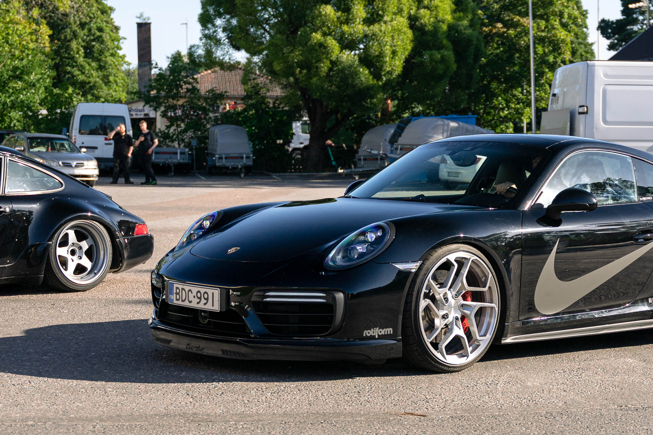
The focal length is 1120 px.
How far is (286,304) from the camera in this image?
5.88m

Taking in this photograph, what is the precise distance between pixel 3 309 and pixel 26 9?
43.0 meters

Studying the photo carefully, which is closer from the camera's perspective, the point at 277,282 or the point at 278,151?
the point at 277,282

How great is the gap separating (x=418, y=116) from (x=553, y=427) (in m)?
40.4

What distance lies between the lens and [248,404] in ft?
17.8

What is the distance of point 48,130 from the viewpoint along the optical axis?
48351 mm

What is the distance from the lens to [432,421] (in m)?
5.07

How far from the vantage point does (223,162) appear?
42.1m

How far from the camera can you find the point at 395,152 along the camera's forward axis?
35321 mm

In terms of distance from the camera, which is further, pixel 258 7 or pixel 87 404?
pixel 258 7

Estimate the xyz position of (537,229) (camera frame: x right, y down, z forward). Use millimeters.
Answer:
(1227, 68, 6435)

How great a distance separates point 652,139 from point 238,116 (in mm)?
27427

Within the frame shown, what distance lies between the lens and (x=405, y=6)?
42.1 meters

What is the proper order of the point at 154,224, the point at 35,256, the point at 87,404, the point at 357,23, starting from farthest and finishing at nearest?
the point at 357,23
the point at 154,224
the point at 35,256
the point at 87,404

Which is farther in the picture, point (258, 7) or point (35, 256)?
point (258, 7)

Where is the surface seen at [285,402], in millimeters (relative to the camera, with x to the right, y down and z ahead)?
(-199, 904, 5473)

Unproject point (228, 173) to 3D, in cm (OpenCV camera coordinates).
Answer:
(-383, -172, 4385)

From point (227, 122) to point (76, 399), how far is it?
3983cm

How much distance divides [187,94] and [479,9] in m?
14.6

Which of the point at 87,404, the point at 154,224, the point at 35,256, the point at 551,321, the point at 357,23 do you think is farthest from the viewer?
the point at 357,23

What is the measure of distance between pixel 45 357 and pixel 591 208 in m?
3.34

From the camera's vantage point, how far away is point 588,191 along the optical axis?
6681 mm

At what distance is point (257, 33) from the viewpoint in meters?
42.1
